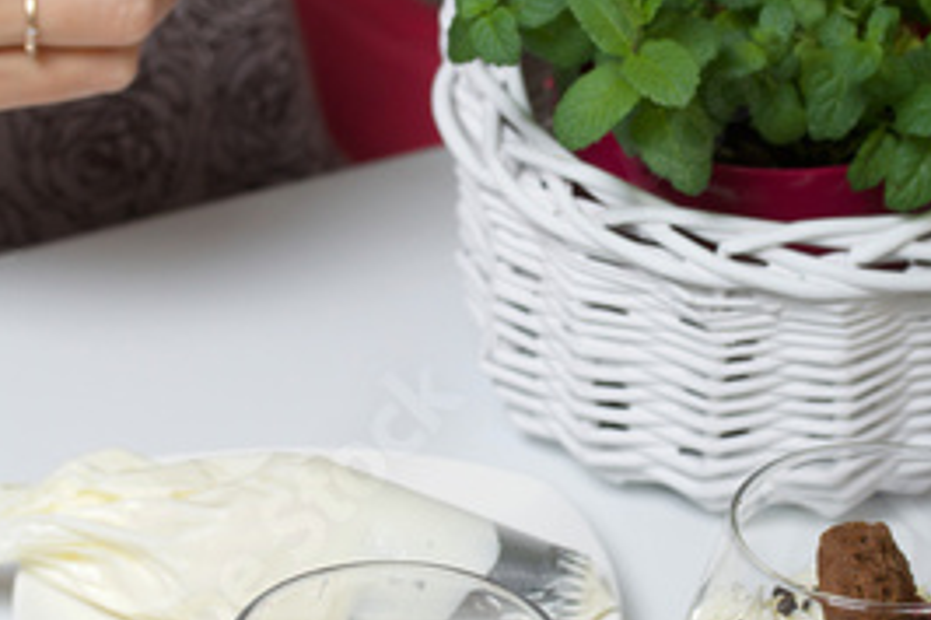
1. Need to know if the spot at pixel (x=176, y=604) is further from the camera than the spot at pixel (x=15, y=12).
No.
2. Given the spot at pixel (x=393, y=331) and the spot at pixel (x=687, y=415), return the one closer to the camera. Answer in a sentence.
Comparing how far the spot at pixel (x=393, y=331) and the spot at pixel (x=687, y=415) are from the camera, the nearer is the spot at pixel (x=687, y=415).
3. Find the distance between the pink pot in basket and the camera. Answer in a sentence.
The distance from the camera to the pink pot in basket is 0.918 m.
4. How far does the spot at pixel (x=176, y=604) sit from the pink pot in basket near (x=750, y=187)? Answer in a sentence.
In the real scene, the pink pot in basket near (x=750, y=187) and the spot at pixel (x=176, y=604) are separated by 0.216 m, point to point.
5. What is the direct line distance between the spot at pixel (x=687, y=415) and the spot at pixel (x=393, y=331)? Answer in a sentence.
The Euclidean distance from the spot at pixel (x=687, y=415) to the spot at pixel (x=393, y=331) measures 0.170 m.
